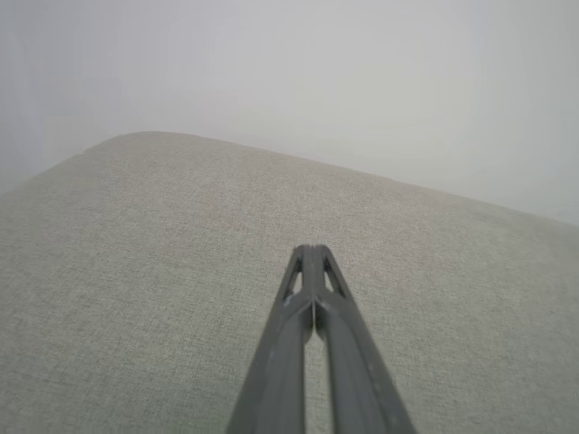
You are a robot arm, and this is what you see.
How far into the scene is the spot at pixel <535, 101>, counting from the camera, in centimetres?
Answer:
It's about 52.8 cm away.
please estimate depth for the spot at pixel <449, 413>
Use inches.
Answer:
Its depth is about 7.5 in.
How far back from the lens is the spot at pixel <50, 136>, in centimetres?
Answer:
The camera is 71.3 cm from the spot at pixel <50, 136>.
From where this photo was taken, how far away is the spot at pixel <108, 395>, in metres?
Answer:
0.179 m or so.
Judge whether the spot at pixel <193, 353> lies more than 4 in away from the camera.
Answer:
Yes.
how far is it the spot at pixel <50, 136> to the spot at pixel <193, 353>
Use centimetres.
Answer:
Just about 75.8 cm.
